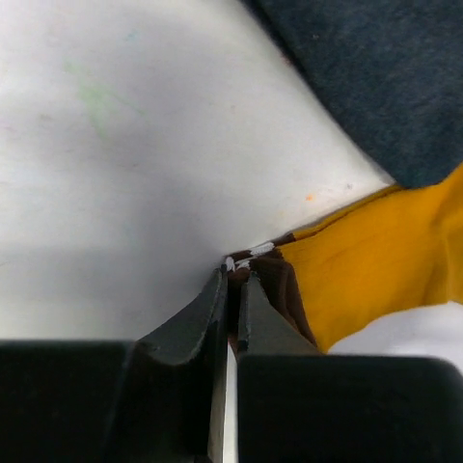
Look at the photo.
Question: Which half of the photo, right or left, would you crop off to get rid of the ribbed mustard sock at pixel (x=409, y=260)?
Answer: right

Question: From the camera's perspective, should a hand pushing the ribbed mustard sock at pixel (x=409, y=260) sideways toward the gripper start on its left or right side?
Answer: right

